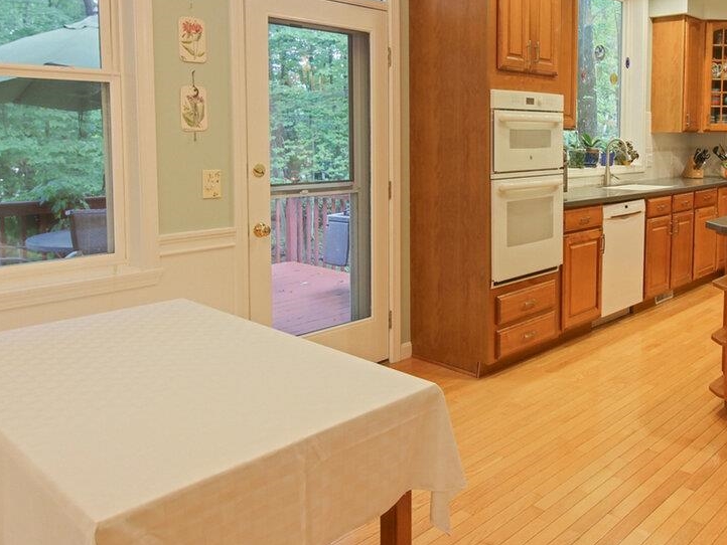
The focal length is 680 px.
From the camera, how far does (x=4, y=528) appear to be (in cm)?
135

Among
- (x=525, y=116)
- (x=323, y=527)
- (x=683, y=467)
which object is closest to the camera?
(x=323, y=527)

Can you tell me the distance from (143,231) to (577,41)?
10.6 feet

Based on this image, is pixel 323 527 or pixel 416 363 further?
pixel 416 363

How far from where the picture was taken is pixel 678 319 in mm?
4794

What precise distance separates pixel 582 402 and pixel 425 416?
2.15 metres

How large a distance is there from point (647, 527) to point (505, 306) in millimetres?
1592

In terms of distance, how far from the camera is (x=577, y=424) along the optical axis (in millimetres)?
3164

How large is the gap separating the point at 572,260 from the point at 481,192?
0.97 meters

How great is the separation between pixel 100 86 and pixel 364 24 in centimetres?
142

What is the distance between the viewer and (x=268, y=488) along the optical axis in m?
1.26

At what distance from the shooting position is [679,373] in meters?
3.75

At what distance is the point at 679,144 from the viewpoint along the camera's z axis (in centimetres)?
654

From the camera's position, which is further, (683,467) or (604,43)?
(604,43)

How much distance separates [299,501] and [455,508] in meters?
1.35

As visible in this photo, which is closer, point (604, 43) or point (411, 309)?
point (411, 309)

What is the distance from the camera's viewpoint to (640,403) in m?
3.36

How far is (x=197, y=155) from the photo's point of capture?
10.1 ft

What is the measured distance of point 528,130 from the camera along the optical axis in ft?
12.3

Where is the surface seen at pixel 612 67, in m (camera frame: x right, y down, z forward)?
(2.26, -1.86, 5.83)

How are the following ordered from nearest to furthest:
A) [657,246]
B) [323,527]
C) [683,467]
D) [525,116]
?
[323,527], [683,467], [525,116], [657,246]

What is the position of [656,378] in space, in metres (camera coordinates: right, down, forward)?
(1.62, 0.59, 3.69)

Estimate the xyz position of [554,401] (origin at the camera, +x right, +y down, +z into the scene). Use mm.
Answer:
(968, 648, 3435)
